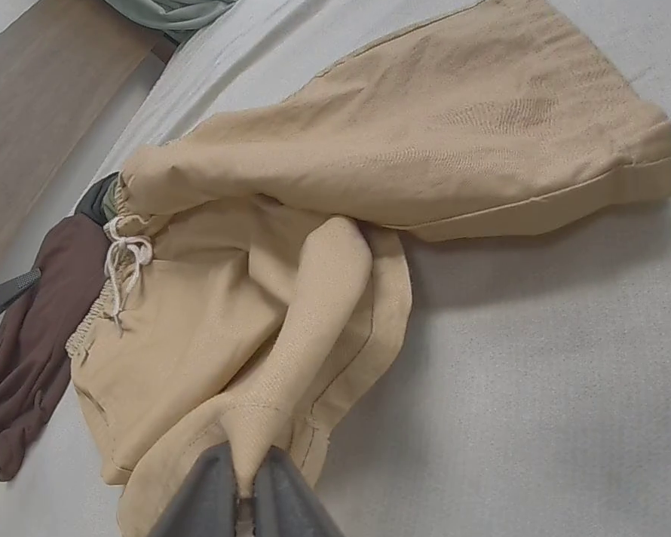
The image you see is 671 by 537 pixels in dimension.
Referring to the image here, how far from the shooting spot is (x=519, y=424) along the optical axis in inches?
5.15

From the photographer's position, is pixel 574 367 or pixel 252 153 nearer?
pixel 574 367

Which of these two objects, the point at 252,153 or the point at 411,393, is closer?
the point at 411,393

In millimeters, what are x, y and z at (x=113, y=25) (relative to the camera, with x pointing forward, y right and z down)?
(1003, -701, -812)

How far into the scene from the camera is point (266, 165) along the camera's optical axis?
20.7 cm

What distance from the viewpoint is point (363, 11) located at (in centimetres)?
38.4

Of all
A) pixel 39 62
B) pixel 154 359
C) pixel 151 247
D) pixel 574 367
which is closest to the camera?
pixel 574 367

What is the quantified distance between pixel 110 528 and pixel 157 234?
0.267 metres

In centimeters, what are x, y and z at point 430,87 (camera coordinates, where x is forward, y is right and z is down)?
(24.0, 6.5, -11.4)

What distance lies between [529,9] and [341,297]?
0.786 feet

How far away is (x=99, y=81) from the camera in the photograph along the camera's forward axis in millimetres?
957

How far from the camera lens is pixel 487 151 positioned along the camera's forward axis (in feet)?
0.527

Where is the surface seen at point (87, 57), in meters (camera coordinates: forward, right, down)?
(0.929, -0.735, -0.652)

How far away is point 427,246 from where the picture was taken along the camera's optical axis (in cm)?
19.0

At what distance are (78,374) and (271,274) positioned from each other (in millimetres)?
247

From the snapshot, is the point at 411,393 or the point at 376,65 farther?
the point at 376,65

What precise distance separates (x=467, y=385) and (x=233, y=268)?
6.55 inches

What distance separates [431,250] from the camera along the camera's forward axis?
18.8 centimetres

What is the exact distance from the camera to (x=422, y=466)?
142 mm

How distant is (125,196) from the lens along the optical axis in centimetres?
37.5

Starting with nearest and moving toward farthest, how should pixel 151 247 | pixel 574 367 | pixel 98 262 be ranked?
pixel 574 367, pixel 151 247, pixel 98 262

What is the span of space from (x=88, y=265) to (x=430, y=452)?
45.5 centimetres

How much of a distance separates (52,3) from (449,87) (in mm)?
1314
